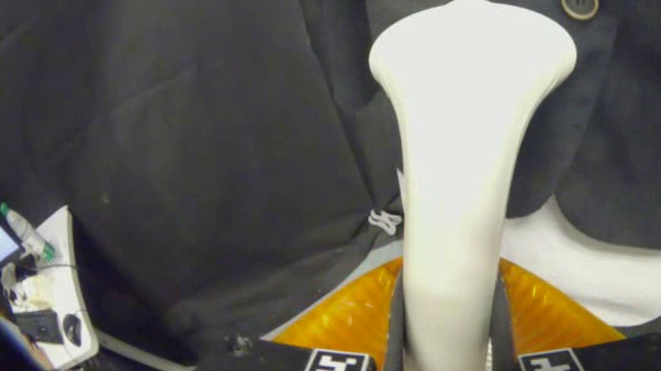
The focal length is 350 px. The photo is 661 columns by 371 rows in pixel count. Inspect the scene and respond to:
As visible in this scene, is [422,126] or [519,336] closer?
[519,336]

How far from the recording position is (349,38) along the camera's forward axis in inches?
12.72

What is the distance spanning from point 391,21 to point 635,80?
0.604 feet

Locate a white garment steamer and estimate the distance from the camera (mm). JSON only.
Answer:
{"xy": [460, 159], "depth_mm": 116}

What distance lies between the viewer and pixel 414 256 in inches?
4.72

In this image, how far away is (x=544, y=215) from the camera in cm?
26.0

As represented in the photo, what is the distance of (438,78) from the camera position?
125 millimetres

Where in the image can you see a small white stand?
[54, 280]

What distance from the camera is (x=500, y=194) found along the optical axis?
115 millimetres

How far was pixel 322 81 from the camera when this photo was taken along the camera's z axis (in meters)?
0.994

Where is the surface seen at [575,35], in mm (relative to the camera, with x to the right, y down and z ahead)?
(132, -94, 144)

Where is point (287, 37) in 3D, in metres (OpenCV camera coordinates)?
(-0.140, -0.435, 0.873)

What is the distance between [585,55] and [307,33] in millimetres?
863

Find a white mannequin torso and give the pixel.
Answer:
(619, 274)

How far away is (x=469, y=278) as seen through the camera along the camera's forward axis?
108 mm

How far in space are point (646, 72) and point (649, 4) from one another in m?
0.047

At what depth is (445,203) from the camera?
4.57 inches

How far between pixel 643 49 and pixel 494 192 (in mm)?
135

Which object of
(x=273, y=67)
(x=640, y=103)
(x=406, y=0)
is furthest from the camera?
(x=273, y=67)

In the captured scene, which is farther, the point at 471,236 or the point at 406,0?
the point at 406,0
